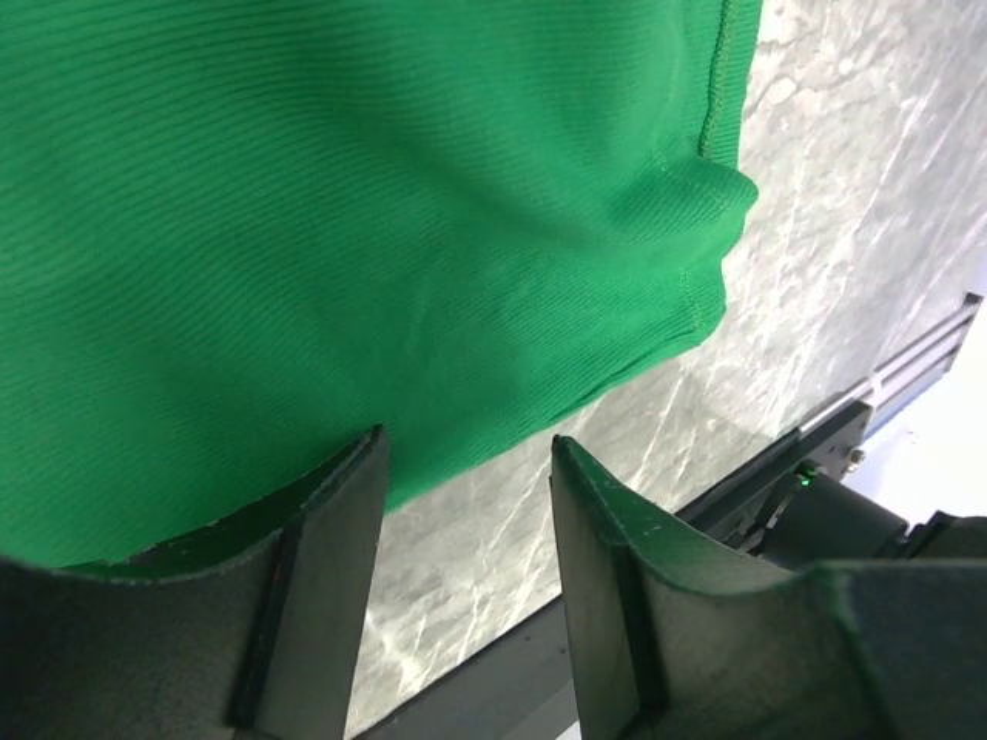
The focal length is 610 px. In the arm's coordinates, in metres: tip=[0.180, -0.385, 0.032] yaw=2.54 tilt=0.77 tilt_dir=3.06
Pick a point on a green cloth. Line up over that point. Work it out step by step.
Green cloth: pixel (386, 201)
Spot straight below the gripper: (441, 425)
Error right in the picture ≈ -0.011 m
Error up in the picture ≈ 0.059 m
Picture right, in the arm's axes = (cos(yaw), sin(yaw)) = (cos(2.54), sin(2.54)) = (-0.824, 0.566)
Picture up, in the arm's axes = (-sin(yaw), cos(yaw)) = (-0.566, -0.824)
Move = error right × picture right + error up × picture up = -0.011 × (-0.824, 0.566) + 0.059 × (-0.566, -0.824) = (-0.024, -0.055) m
New position = tip + move = (0.180, -0.385) + (-0.024, -0.055) = (0.156, -0.440) m
Length of the move = √((-0.024)² + (-0.055)²) = 0.060 m
Lined up to begin with (within 0.02 m)? 0.060 ≥ 0.02, so no
